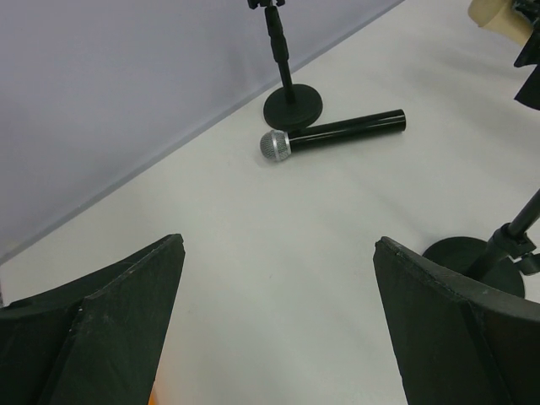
What distance along the pointing axis separates the jaws from the black microphone at (278, 143)? Give it in cm. A rough figure will do. Answer in JSON.
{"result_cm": 32}
